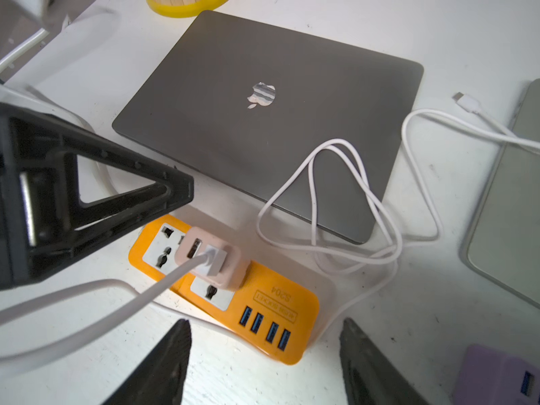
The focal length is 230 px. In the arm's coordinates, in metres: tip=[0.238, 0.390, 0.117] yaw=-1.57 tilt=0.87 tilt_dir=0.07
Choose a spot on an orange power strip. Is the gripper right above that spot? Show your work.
Orange power strip: pixel (269, 311)
Spot straight below the gripper: (271, 320)
Gap right in the picture ≈ -0.001 m
Gap up in the picture ≈ 0.005 m
Picture right, in the arm's axes = (cos(yaw), sin(yaw)) = (cos(-1.57), sin(-1.57)) = (0.001, -1.000)
Picture up, in the arm's axes = (-sin(yaw), cos(yaw)) = (1.000, 0.001)
Move = gap right · picture right + gap up · picture up = -0.001 · (0.001, -1.000) + 0.005 · (1.000, 0.001) = (0.005, 0.001) m
Target = tip + move = (0.238, 0.390) + (0.005, 0.001) = (0.243, 0.391) m
Distance to move = √(0.005² + 0.001²) = 0.005 m
Lined up (within 0.02 m)? 0.005 < 0.02, so yes
